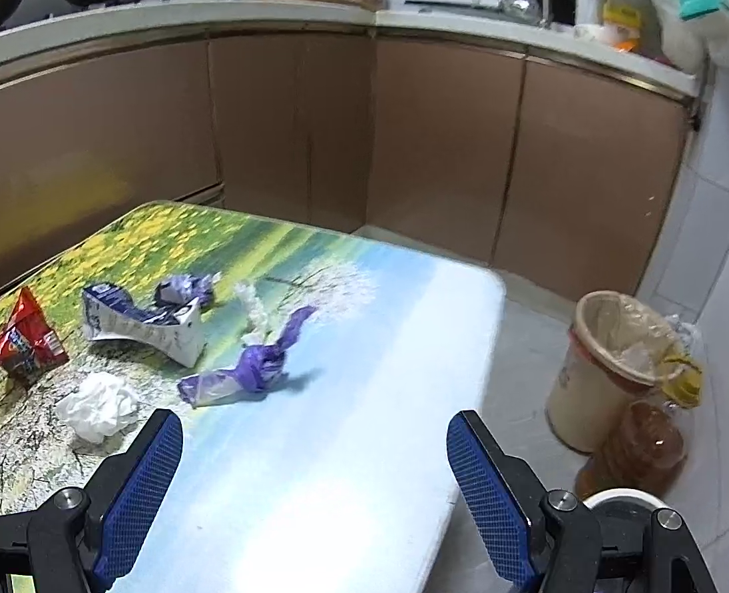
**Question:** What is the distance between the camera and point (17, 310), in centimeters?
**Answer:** Roughly 28.7 centimeters.

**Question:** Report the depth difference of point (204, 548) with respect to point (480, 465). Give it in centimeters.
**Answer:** Around 11.8 centimeters, I think.

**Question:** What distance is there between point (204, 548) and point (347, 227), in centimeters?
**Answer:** ~117.4 centimeters

